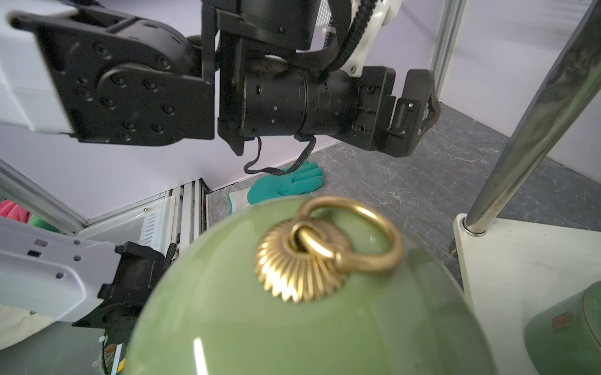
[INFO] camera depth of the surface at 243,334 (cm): 6.4
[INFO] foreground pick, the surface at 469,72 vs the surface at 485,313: surface at 485,313
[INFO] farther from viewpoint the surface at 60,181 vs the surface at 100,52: surface at 60,181
